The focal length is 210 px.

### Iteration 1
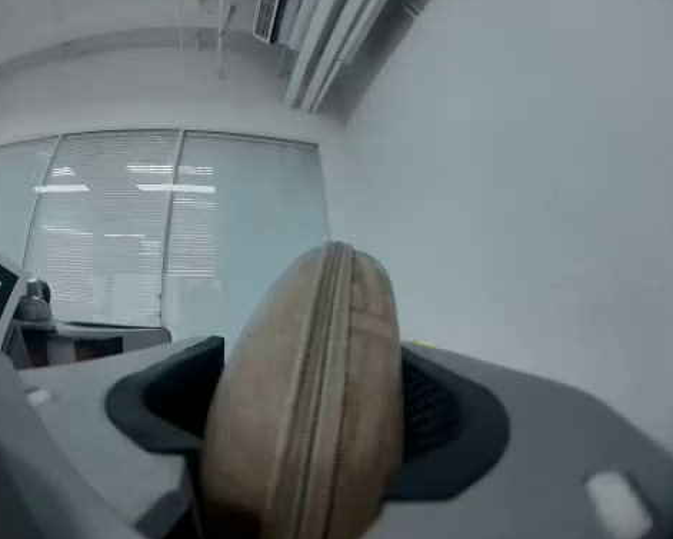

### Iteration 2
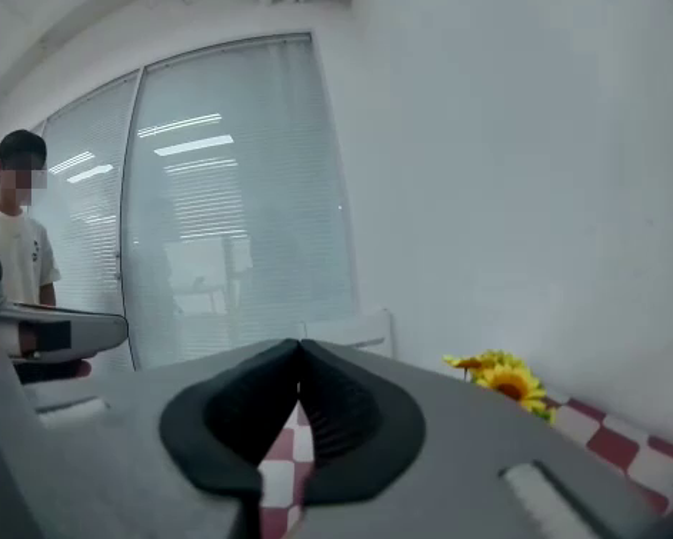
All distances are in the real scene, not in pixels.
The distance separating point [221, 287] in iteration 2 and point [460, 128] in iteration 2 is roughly 996 millimeters.
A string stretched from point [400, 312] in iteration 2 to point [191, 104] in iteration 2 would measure 1390 millimeters.
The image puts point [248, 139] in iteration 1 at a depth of 1316 millimeters.
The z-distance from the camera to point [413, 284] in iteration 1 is 1187 millimeters.
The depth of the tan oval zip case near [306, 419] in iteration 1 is 63 millimeters.
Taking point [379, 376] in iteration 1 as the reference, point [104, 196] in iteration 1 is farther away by 742 millimeters.
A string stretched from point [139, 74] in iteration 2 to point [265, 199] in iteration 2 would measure 1192 millimeters.
